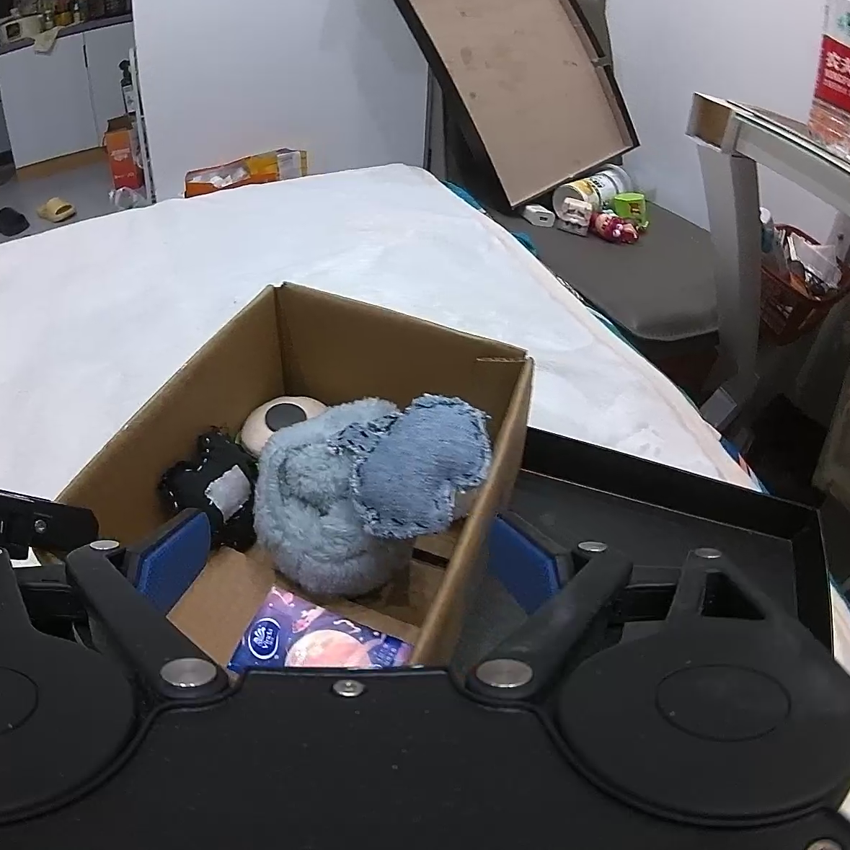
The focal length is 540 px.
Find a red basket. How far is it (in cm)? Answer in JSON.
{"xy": [792, 314], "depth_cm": 43.6}
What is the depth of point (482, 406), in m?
0.282
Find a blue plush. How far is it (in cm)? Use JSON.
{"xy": [352, 484], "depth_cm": 22.8}
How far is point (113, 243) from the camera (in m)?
0.604
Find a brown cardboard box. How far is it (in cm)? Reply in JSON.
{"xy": [299, 340], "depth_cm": 32.0}
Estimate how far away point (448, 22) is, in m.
0.637
